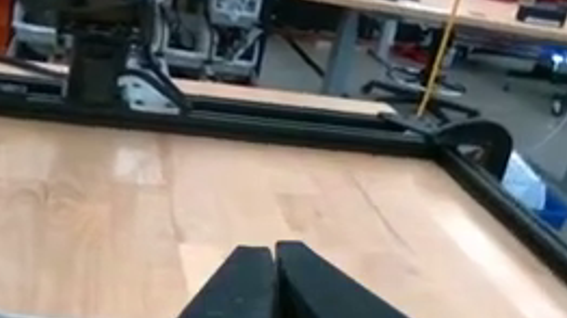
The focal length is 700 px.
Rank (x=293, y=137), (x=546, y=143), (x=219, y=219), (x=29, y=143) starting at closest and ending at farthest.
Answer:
(x=219, y=219), (x=29, y=143), (x=293, y=137), (x=546, y=143)

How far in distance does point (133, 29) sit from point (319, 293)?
1.915 feet

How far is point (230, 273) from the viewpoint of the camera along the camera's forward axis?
9.0 cm

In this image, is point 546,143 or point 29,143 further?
point 546,143

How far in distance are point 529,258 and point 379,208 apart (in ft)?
0.40

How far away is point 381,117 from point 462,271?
0.939 feet

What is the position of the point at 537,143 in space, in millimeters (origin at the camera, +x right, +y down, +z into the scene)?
(1210, -74, 3523)

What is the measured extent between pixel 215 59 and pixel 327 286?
2191 millimetres

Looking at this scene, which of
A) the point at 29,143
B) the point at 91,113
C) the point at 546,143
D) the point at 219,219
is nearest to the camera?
the point at 219,219

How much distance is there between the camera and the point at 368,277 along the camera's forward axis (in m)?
0.50

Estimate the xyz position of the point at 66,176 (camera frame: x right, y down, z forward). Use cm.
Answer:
(-17.3, 1.4, 53.9)

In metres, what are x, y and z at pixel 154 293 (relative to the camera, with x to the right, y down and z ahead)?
(-0.080, 0.083, 0.426)

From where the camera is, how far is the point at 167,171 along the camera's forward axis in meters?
0.59

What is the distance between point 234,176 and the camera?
0.61 meters

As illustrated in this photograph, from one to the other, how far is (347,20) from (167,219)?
213.4 centimetres

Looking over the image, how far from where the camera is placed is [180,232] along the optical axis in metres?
0.50

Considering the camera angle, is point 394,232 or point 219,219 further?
point 394,232

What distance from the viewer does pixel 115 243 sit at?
18.37 inches

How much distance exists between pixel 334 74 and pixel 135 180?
221.9cm

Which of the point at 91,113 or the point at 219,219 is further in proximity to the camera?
the point at 91,113

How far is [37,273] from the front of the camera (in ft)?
1.36

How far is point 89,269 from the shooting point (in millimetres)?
433

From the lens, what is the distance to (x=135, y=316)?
40.1 cm
